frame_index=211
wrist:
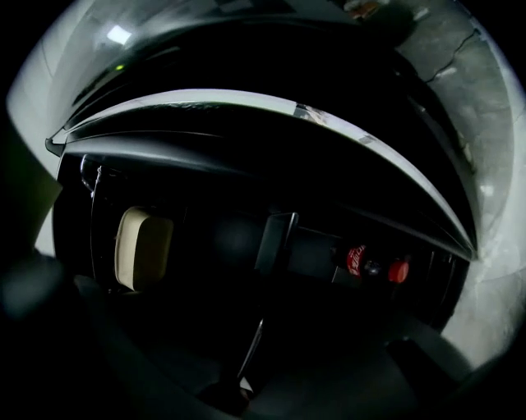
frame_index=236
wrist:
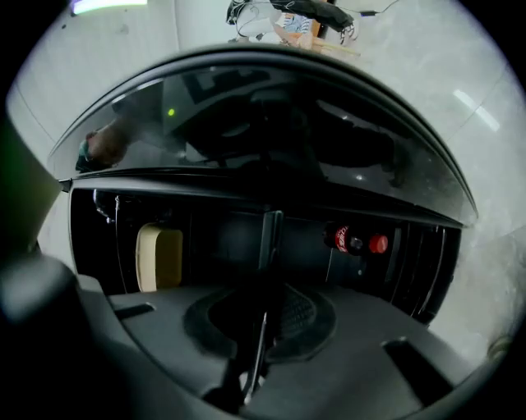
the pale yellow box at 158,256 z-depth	20.6 cm
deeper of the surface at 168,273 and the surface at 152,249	The surface at 168,273
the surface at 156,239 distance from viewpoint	19.7 cm
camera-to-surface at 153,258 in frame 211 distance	20.4 cm
